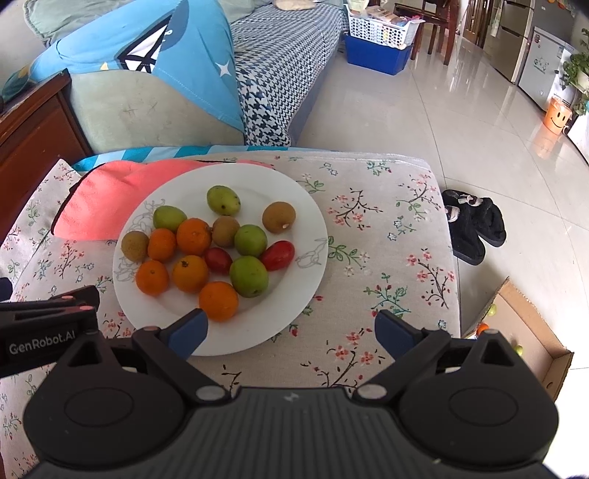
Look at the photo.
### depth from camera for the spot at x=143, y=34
9.1 inches

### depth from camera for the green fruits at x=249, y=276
8.1 inches

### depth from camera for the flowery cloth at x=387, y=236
10.3 inches

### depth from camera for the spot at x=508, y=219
27.1 inches

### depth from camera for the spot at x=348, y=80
48.6 inches

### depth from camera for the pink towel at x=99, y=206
10.6 inches

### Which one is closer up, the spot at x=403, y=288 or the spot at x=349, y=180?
the spot at x=403, y=288

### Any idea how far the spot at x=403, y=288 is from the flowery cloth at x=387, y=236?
2.3 inches

